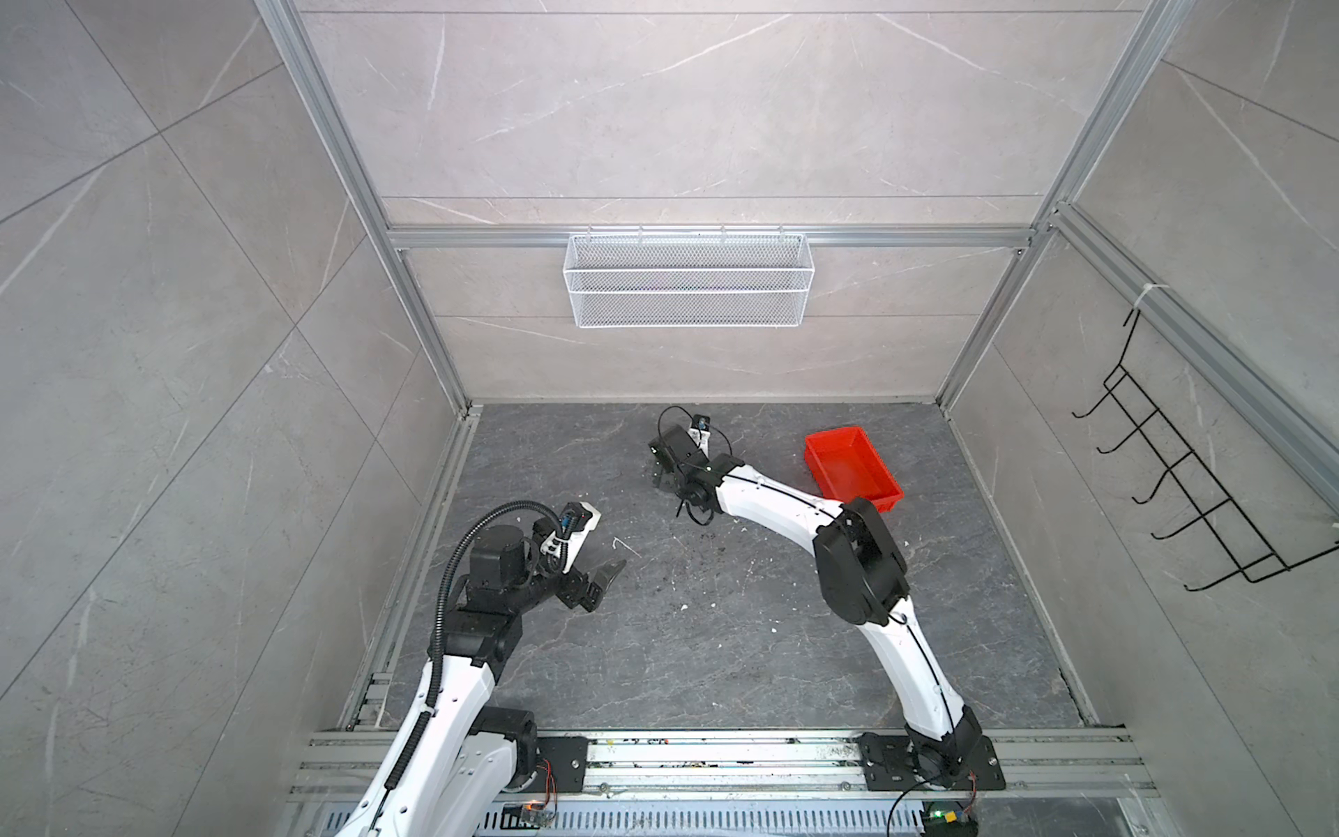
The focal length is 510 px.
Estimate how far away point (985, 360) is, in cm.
115.1
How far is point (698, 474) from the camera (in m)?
0.75
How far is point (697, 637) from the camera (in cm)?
87.5
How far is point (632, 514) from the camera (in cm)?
103.2
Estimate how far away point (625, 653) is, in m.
0.86
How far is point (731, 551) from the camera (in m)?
0.98
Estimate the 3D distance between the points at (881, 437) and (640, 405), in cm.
56.9
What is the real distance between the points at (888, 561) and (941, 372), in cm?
78.6
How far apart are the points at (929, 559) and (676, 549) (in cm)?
48.4
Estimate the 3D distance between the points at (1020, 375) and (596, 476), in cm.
90.4
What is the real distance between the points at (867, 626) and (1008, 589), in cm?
50.3
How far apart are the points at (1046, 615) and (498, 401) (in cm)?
125.9
